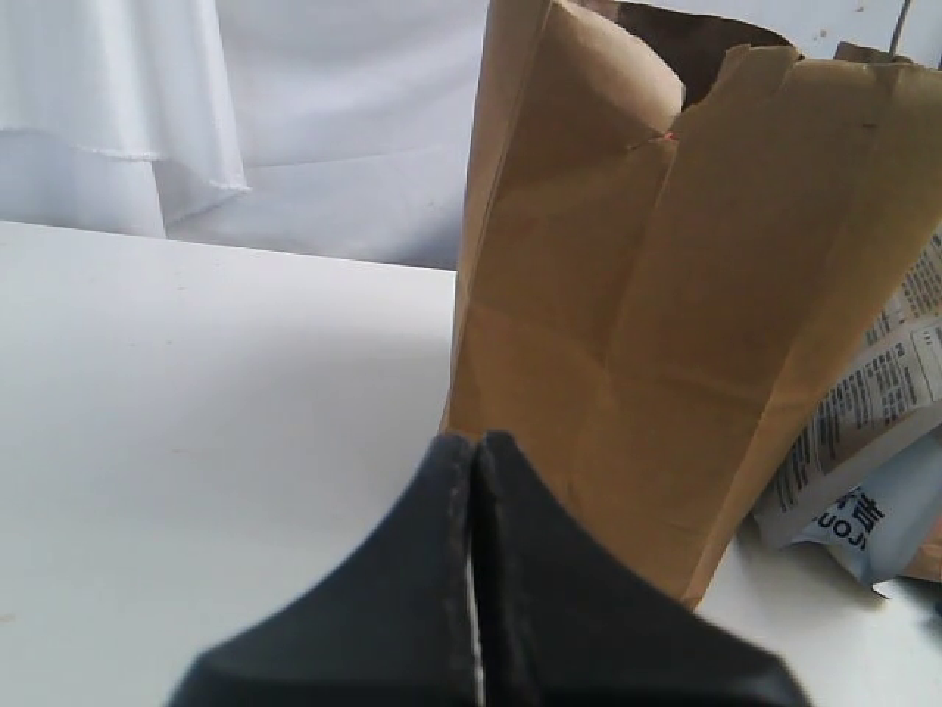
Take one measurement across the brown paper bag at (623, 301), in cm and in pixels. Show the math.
Physical size ≈ 17.0 cm
Opposite edges: (460, 270), (854, 345)
Size in pixels = √((854 − 460)² + (345 − 270)²) = 401 px
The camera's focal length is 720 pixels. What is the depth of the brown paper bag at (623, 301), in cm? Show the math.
Distance from the camera = focal length × physical size ÷ size in pixels = 720 × 17.0 ÷ 401 = 30.5 cm
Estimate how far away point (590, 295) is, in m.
0.313
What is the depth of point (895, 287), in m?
0.290
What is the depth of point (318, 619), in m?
0.063
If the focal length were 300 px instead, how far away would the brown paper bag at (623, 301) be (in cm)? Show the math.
Distance from the camera = focal length × physical size ÷ size in pixels = 300 × 17.0 ÷ 401 = 12.7 cm
